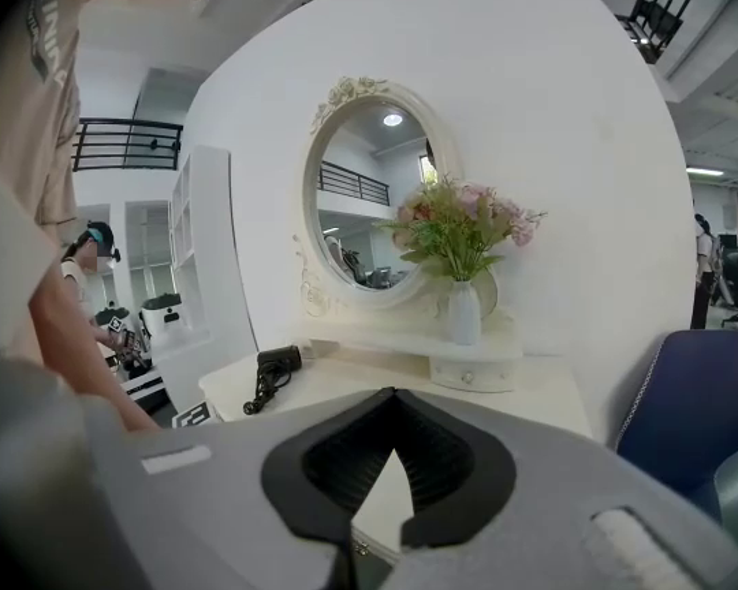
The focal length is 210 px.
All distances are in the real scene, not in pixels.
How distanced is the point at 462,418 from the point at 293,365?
1.853 ft

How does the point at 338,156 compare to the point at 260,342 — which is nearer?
the point at 338,156

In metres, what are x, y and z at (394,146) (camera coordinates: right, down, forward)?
(0.057, -0.388, 0.467)

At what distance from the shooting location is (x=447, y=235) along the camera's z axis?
1.036 feet

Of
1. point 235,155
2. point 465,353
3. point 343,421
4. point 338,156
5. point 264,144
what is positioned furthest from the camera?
point 235,155

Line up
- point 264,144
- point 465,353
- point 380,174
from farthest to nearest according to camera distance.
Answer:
1. point 264,144
2. point 380,174
3. point 465,353

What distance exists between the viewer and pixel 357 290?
61.1 centimetres

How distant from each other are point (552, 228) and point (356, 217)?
1.654ft

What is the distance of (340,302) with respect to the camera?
65.6 centimetres

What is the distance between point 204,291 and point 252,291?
26.1 centimetres

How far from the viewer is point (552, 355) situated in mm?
349

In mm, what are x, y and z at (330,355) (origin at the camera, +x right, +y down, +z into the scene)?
(-124, 190, 636)

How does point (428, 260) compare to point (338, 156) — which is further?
point (338, 156)

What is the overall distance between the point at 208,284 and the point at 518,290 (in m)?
1.33

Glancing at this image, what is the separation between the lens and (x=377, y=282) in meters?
0.58

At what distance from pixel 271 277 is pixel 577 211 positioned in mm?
1060

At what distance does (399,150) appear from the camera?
1.515 ft

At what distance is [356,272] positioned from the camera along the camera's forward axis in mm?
626

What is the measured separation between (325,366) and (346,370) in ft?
0.24

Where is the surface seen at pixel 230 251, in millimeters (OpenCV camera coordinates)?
(-798, -241, 1080)

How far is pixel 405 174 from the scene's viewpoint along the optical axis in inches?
18.54

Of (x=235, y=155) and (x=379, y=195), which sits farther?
(x=235, y=155)

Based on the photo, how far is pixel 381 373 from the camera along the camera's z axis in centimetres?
49.3
